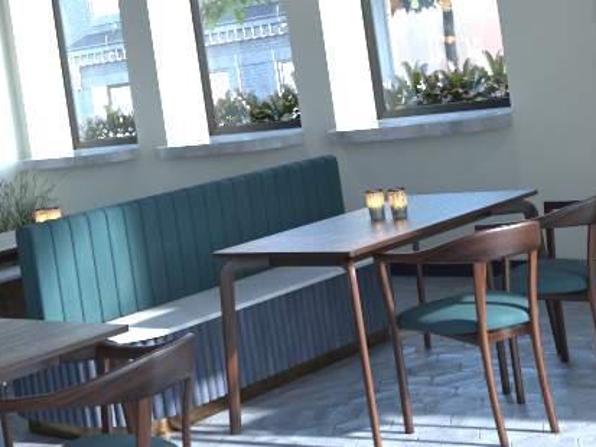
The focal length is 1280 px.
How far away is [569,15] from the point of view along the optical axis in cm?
751

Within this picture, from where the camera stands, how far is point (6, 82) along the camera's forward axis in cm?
1059

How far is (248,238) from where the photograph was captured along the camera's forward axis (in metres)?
6.47

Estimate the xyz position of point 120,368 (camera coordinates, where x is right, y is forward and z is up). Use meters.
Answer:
(-0.46, 3.29, -0.37)

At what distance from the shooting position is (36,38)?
35.2 feet

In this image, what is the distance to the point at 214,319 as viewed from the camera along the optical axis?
18.6 feet

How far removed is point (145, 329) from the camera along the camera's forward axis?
5.44 m

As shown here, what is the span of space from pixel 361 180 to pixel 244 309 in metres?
2.94

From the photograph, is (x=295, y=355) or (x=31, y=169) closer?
(x=295, y=355)

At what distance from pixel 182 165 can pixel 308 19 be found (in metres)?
1.64

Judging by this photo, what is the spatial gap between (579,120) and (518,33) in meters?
0.62

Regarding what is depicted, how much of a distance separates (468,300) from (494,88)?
367 cm

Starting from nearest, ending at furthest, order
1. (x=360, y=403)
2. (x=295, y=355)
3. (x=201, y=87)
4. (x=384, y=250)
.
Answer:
(x=384, y=250)
(x=360, y=403)
(x=295, y=355)
(x=201, y=87)

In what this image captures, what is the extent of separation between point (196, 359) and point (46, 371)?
2.13 ft

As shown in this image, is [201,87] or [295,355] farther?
[201,87]

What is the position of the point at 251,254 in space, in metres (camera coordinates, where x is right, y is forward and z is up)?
(-0.19, 5.14, -0.12)

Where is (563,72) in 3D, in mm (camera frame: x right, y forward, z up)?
(1525, 7600, 880)

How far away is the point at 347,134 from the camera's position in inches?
325

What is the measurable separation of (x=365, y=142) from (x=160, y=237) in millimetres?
2834

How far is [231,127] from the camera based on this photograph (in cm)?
987

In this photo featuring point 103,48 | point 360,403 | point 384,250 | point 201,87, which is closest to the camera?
point 384,250

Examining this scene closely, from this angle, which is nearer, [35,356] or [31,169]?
[35,356]

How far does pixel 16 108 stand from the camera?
420 inches
